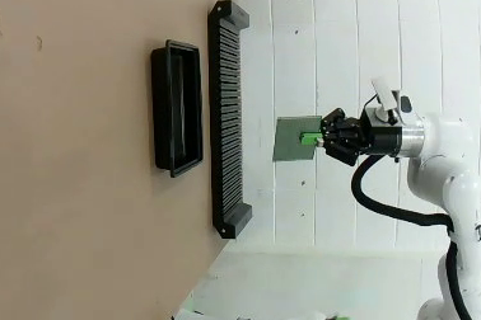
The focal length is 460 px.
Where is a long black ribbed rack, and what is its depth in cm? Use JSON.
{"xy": [228, 17], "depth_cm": 84.4}
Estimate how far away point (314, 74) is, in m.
2.00
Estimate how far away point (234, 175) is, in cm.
99.4
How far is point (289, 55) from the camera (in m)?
2.01
